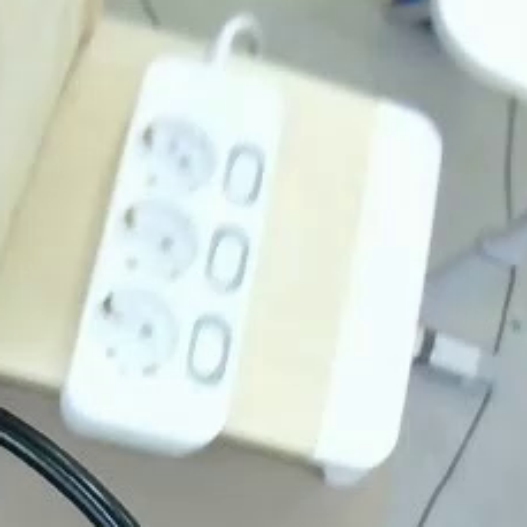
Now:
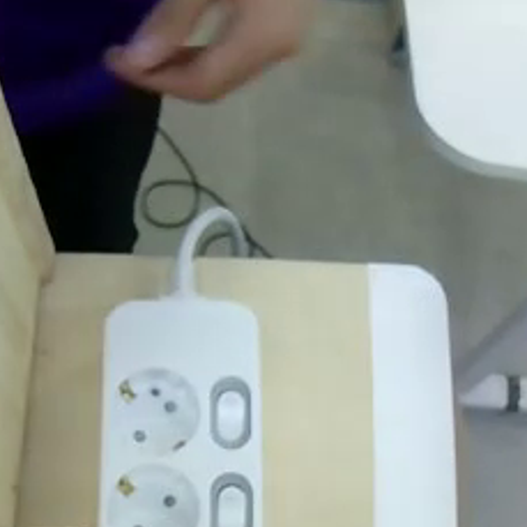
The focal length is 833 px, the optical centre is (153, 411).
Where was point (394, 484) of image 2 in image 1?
[367, 292]
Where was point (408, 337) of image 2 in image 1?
[402, 172]
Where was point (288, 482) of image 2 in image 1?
[272, 263]
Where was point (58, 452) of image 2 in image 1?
[63, 184]
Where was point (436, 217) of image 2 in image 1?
hidden
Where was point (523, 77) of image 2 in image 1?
out of view
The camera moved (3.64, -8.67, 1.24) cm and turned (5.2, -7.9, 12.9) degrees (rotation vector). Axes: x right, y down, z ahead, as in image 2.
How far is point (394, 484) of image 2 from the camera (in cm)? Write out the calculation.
In image 1: (367, 292)
Lens distortion: too large to triangulate
Estimated depth ≈ 38.1 cm
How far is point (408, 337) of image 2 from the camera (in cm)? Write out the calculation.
In image 1: (402, 172)
Lens distortion: too large to triangulate
Estimated depth ≈ 39.9 cm
